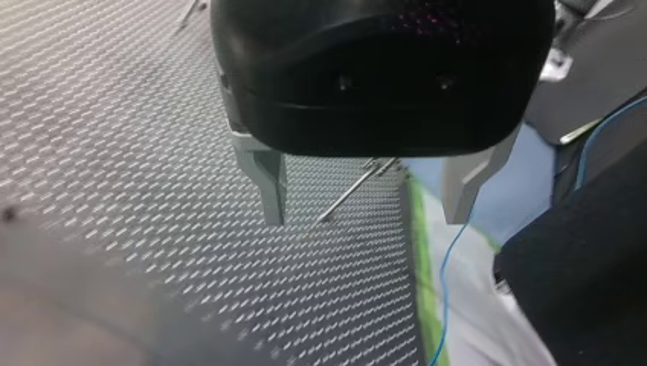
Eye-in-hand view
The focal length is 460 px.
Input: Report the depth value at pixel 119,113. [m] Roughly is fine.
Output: 0.54 m.
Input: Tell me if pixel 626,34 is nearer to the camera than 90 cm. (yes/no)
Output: No.
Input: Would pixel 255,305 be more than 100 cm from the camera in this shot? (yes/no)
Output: No.
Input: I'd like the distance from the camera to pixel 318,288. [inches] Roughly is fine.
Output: 23 in.
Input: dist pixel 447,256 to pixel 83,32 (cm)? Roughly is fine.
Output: 72 cm.
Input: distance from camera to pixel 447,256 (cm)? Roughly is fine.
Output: 92 cm.
